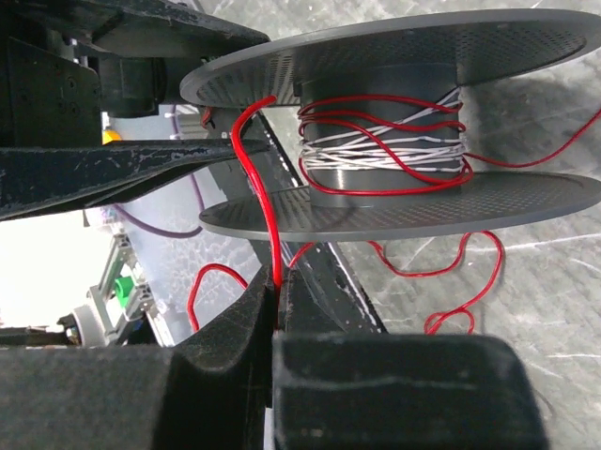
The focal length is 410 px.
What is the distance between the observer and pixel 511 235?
0.909ft

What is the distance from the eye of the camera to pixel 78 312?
0.98 meters

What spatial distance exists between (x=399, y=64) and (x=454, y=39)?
0.127ft

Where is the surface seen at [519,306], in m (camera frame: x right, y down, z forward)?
(0.153, 0.056, 0.282)

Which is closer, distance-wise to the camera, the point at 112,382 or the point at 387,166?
the point at 112,382

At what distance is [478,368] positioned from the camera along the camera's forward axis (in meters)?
0.03

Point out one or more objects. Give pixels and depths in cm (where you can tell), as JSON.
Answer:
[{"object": "red cable", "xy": [256, 187]}, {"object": "spool", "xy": [402, 47], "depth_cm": 14.6}]

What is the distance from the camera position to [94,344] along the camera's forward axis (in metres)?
0.95

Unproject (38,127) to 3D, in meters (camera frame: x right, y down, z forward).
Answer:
(-0.095, -0.035, 0.145)

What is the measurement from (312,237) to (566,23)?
0.11m

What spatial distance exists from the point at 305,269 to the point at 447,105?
280mm

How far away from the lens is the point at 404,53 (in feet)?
0.51

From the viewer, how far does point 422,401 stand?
0.101ft

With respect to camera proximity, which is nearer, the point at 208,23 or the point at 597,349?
the point at 208,23

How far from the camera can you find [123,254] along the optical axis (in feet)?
2.82

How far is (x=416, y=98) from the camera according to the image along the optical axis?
17.8cm

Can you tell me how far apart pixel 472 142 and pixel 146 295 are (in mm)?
701

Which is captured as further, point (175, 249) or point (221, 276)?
point (175, 249)
